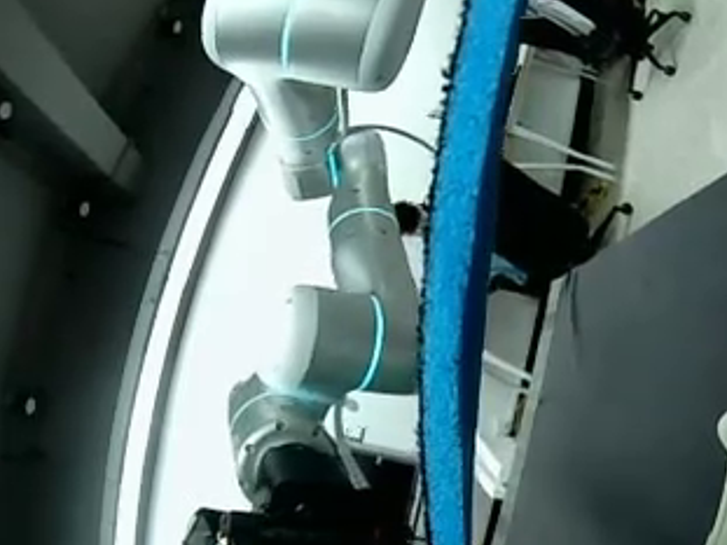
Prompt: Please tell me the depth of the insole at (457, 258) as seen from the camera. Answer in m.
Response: 0.056 m

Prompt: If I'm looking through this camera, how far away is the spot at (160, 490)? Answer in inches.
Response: 119.3 in

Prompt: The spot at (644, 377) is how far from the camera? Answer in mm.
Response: 529 mm

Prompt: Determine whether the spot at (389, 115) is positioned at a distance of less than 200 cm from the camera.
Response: no

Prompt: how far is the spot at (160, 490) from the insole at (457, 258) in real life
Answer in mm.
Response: 3625 mm

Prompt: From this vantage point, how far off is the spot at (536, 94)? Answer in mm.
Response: 3644 mm

